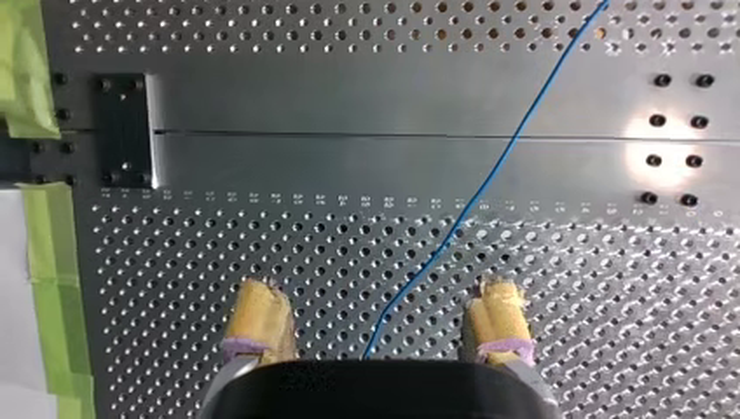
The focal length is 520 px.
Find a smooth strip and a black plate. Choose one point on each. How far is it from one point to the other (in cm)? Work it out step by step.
Smooth strip: at (349, 114), depth ~ 43.5 cm
Black plate: at (126, 131), depth ~ 45.9 cm
Gap in the image plane ~ 19.5 cm
Depth gap = 45.9 - 43.5 = 2.4 cm
Total distance = sqrt(gap in the image plane**2 + depth gap**2) = sqrt(19.5**2 + 2.4**2) = 19.6 cm
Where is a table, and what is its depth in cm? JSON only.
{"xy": [219, 236], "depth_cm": 47.2}
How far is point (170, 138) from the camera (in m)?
0.460
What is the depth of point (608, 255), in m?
0.430
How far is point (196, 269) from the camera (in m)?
0.482
